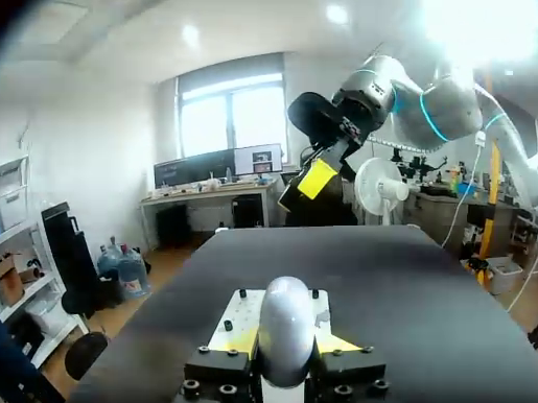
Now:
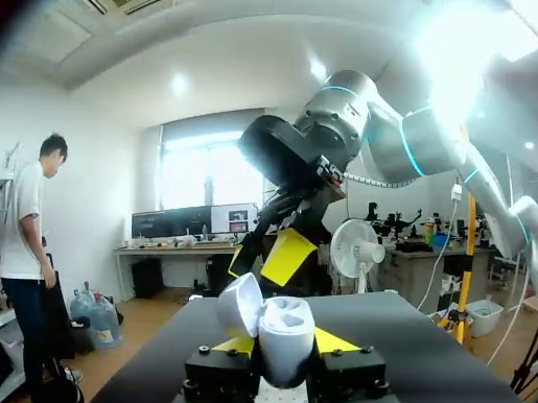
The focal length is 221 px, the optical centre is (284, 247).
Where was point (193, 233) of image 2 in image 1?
[217, 176]
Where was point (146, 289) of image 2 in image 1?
[174, 238]
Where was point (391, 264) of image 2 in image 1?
[415, 206]
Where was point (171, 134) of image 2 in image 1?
[188, 84]
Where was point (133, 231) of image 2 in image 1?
[156, 181]
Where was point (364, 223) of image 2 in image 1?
[388, 162]
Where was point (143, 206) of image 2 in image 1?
[164, 155]
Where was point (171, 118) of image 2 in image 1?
[186, 69]
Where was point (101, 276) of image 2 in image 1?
[127, 227]
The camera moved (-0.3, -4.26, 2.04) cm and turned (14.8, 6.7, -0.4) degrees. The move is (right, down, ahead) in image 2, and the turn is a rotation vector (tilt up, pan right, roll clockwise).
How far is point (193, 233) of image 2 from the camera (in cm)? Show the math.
Same point in image 1: (217, 176)
Lens distortion: too large to triangulate
Depth ≈ 253.3 cm
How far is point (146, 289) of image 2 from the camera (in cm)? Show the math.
Same point in image 1: (174, 238)
Lens distortion: too large to triangulate
Depth ≈ 258.2 cm
